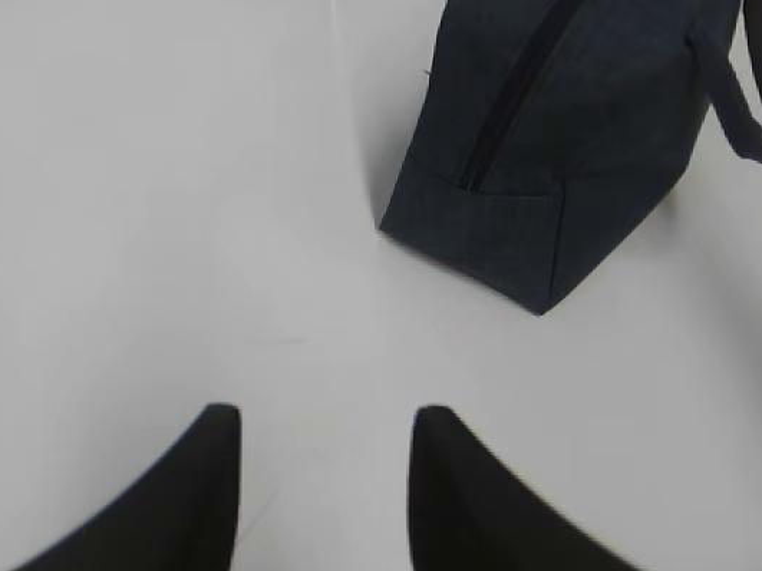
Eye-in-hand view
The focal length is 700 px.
**What's the depth of the bag at column 571, row 119 in this frame?**
approximately 0.347 m

**What's the horizontal offset of the bag at column 571, row 119 from the tool tip in this view?**
right: 0.122 m

**Gripper vs the bag at column 571, row 119 in the camera picture: move up or move down to point straight at it?**
up

